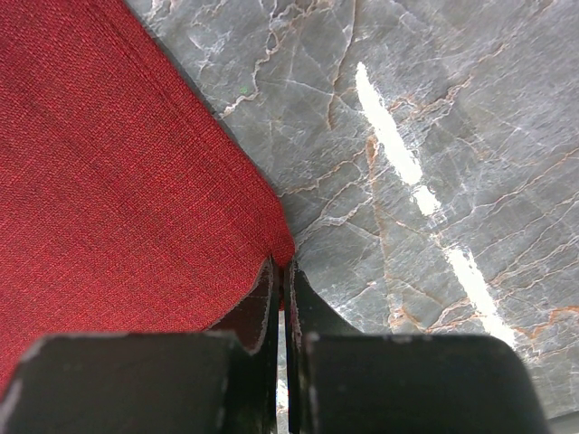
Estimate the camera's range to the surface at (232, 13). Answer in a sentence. The distance between the lens and the surface at (232, 13) is 11.0 cm.
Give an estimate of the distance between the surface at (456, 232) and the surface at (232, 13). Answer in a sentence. distance from the surface at (456, 232) to the surface at (232, 13) is roughly 11.5 cm
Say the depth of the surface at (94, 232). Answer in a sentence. The surface at (94, 232) sits 14.7 cm from the camera.
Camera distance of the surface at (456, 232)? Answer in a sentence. Along the camera's viewing axis, the surface at (456, 232) is 14.2 cm out.
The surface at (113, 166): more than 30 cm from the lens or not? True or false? false
